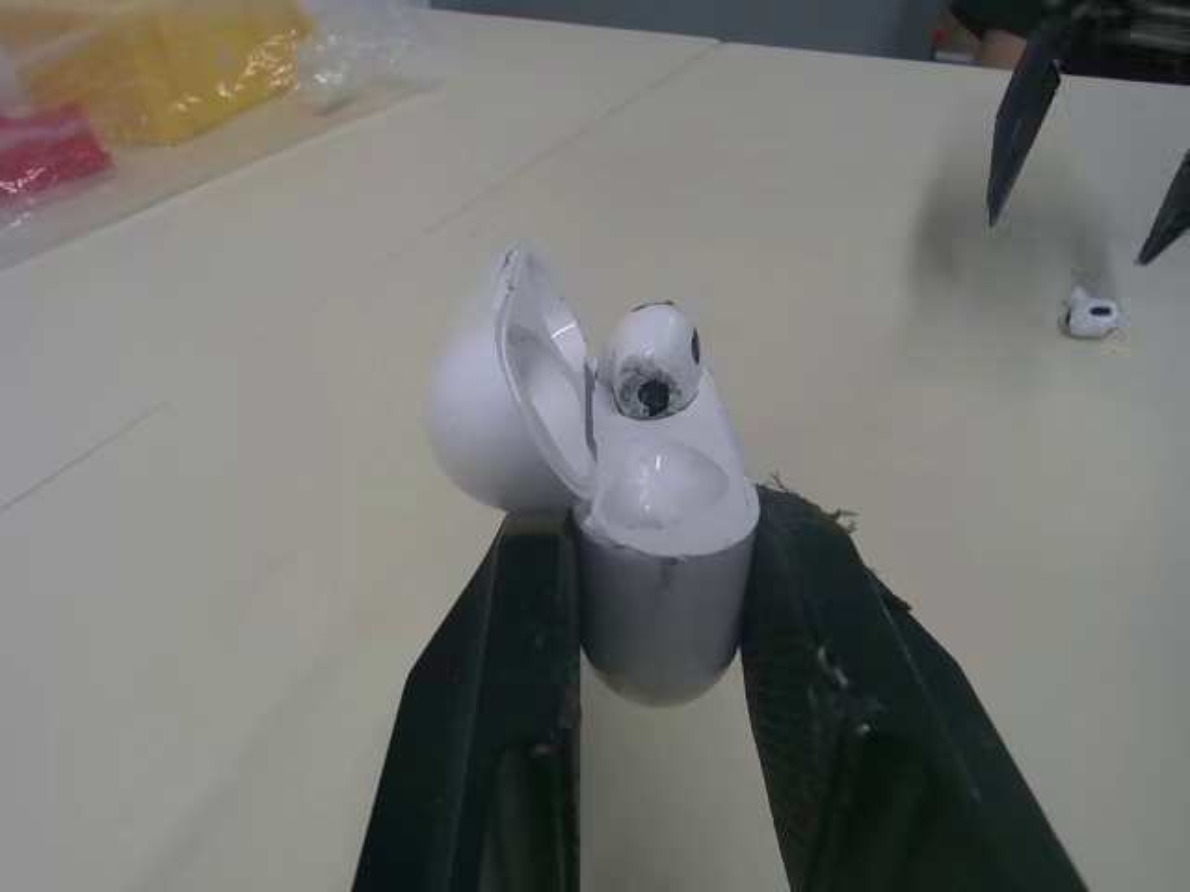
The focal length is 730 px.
how far away is the earbud located at (651,367) from the camera in this shot
Measure in millimeters. No need to be exact. Answer in JSON.
=> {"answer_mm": 87}
please estimate depth for the lid located at (510,389)
Measure in millimeters. No need to be exact. Answer in JSON.
=> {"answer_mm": 70}
How far should the jaws open to grab the earbud located at (651,367)? Measure in millimeters. No need to be exact. Answer in JSON.
=> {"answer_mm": 13}
